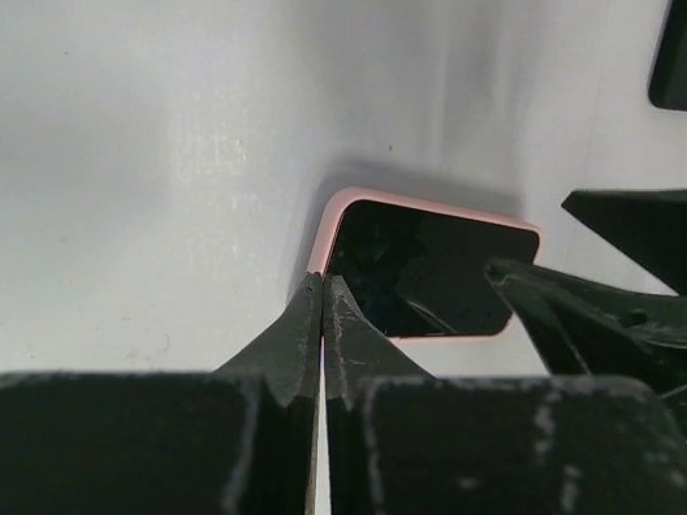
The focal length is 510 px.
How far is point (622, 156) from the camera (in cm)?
33.7
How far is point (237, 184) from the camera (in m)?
0.207
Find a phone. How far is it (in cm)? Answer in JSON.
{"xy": [410, 256], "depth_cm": 24.9}
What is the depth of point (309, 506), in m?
0.072
